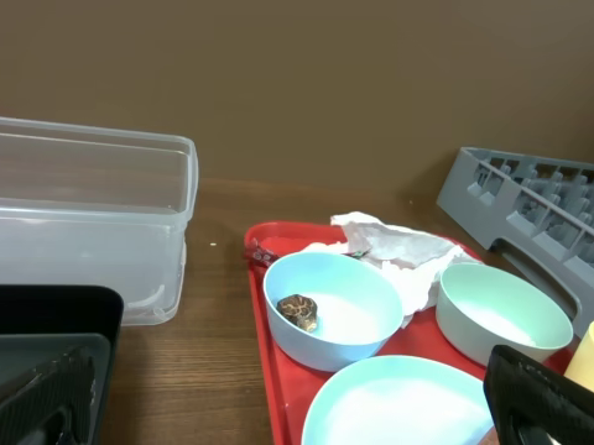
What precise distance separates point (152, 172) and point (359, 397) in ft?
1.023

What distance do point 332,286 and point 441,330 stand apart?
110 mm

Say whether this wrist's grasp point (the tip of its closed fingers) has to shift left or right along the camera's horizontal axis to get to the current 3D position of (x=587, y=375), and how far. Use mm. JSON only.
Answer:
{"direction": "right", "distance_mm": 205}

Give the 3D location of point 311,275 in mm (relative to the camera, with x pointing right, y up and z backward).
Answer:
(13, -50, -382)

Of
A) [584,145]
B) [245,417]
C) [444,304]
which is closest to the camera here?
[245,417]

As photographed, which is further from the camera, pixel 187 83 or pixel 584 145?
pixel 584 145

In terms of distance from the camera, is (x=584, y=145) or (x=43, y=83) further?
(x=584, y=145)

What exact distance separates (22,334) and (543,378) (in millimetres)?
339

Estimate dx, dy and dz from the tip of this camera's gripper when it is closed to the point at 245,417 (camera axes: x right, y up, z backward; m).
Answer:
(-0.034, -0.100, -0.179)

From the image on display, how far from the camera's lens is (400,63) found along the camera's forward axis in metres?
0.578

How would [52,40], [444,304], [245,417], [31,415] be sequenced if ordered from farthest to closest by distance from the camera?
1. [52,40]
2. [444,304]
3. [245,417]
4. [31,415]

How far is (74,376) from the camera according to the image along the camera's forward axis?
0.085 metres

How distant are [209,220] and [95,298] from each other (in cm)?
21.5

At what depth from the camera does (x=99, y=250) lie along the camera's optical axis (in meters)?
0.287

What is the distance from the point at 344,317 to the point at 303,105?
33.3 centimetres

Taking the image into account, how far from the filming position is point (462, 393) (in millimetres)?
310

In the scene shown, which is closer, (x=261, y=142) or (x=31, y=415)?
(x=31, y=415)

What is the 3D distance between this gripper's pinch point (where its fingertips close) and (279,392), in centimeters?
22.1

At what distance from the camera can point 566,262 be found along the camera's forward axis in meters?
0.456

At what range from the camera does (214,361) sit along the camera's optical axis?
0.311m

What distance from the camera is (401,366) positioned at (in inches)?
12.37

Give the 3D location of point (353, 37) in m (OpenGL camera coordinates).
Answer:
(0.077, 0.253, -0.549)

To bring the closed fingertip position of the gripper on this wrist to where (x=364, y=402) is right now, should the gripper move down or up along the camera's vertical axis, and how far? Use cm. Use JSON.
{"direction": "down", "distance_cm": 9.7}

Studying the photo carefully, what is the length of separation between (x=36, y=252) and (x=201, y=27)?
1.180 feet

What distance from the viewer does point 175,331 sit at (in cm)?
32.9

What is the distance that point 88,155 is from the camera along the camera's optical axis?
41.7cm

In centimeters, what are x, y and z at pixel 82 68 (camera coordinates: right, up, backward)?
(-27.4, 19.6, -50.6)
